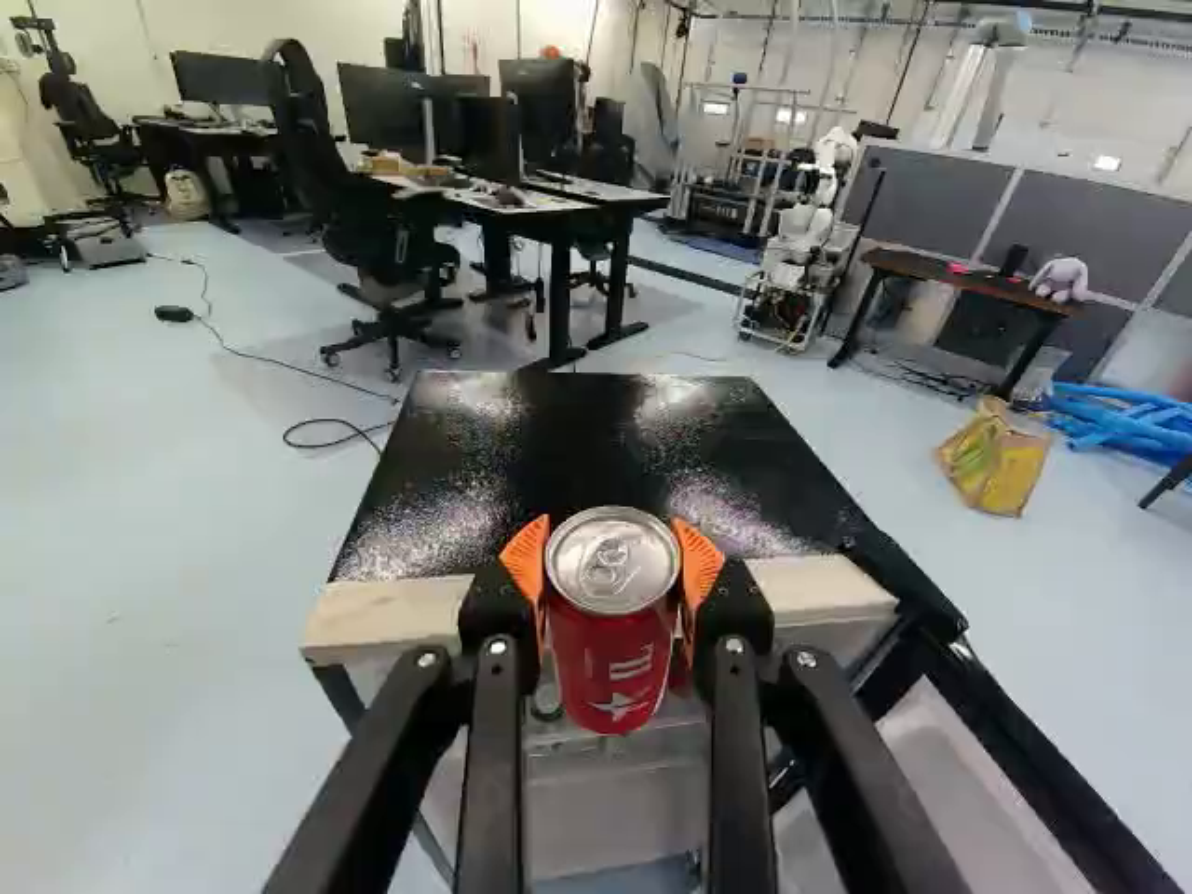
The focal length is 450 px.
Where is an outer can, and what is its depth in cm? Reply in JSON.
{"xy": [609, 557], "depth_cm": 17.0}
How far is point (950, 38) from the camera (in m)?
4.453
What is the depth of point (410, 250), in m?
1.894
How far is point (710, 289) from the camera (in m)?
3.998
